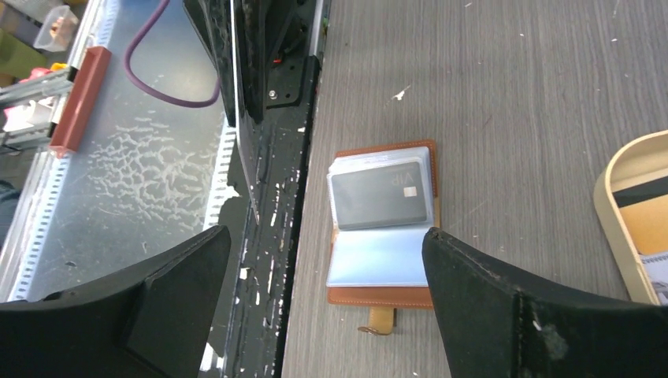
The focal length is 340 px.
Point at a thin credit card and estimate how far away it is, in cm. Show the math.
Pixel: (376, 193)
Endpoints: (334, 205), (424, 191)
Apparent size = √((424 − 334)² + (205 − 191)²) = 91 px
Actual size ≈ 8.5 cm
Depth = focal length × actual size ÷ apparent size = 340 × 8.5 ÷ 91 = 31.8 cm
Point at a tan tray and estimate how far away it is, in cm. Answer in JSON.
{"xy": [639, 163], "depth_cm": 24.6}
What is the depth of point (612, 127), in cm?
27.7
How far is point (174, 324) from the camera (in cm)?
9.7
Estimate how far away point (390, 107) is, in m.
0.37
